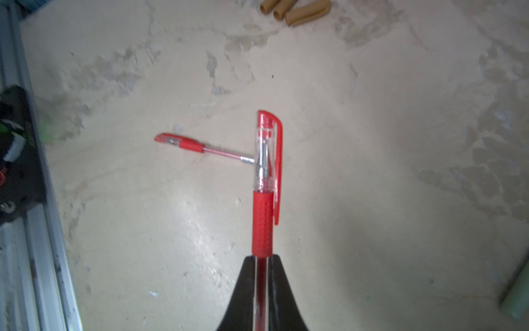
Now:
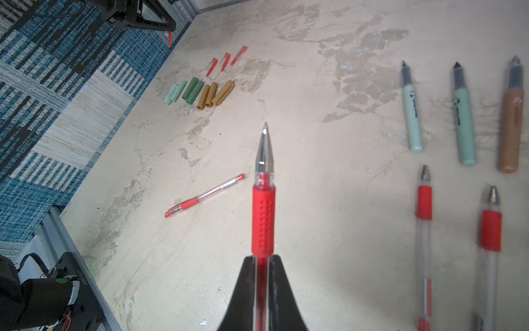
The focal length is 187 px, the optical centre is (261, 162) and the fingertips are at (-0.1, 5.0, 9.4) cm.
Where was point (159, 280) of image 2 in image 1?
[120, 209]
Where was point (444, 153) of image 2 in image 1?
out of view
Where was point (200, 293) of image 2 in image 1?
[162, 261]
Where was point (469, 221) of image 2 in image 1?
out of view
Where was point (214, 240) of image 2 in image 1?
[204, 215]
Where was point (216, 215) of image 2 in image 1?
[220, 185]
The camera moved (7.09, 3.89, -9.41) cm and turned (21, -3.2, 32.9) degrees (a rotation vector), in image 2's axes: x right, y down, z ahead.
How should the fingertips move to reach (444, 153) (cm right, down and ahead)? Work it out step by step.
In image 1: out of view, so can't triangulate
Depth ≈ 19.1 cm
Right of the camera = (x − centre x) × depth / focal length = (444 − 261) × 19.1 / 187 = 18.7 cm
Down from the camera = (y − centre y) × depth / focal length = (153 − 162) × 19.1 / 187 = -0.9 cm
Offset = (right, down, depth) − fingertips = (18.7, -0.9, 19.1) − (-0.1, 5.0, 9.4) = (18.8, -5.9, 9.7) cm
Between the fingers? no
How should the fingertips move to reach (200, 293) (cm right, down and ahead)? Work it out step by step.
In image 1: (162, 261)
Lens distortion: small
Without the rotation = (162, 261) rotated by (-21, 3.2, -32.9) degrees = (257, 427)
Parallax in y = 427 − 293 = 134 px
Pixels from centre = 427 − 162 = 265 px
Depth = (focal length × move down − pixels from centre × move ahead) / parallax = (187 × 3.89 − 265 × (-9.41)) / 134 = (727.43 − (-2493.65)) / 134 = 3221.08 / 134 = 24.0 cm
Right of the camera ≈ -7.9 cm
Down from the camera ≈ 15.8 cm
Offset = (right, down, depth) − fingertips = (-7.9, 15.8, 24.0) − (-0.1, 5.0, 9.4) = (-7.8, 10.8, 14.6) cm
Between the fingers? no
